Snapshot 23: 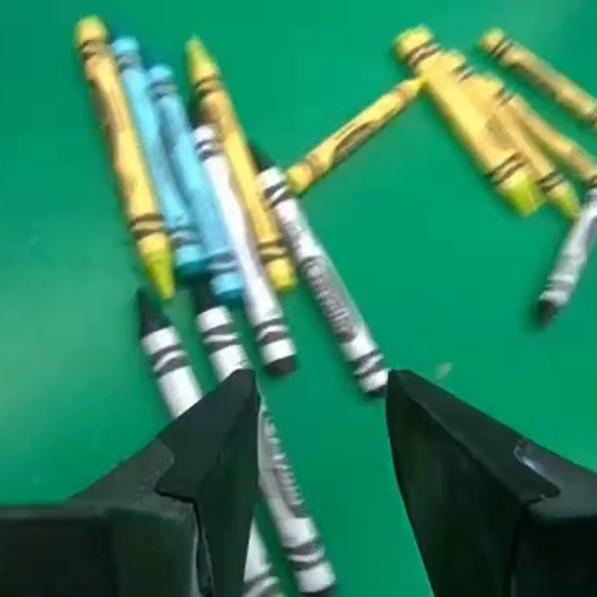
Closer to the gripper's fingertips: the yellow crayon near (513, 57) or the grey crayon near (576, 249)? The grey crayon.
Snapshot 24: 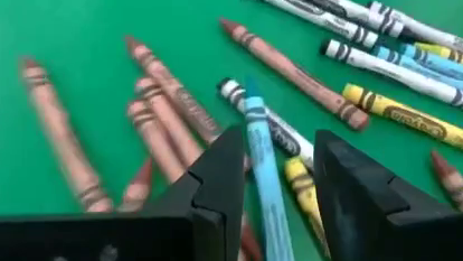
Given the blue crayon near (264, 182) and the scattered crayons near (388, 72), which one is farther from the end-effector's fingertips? The scattered crayons.
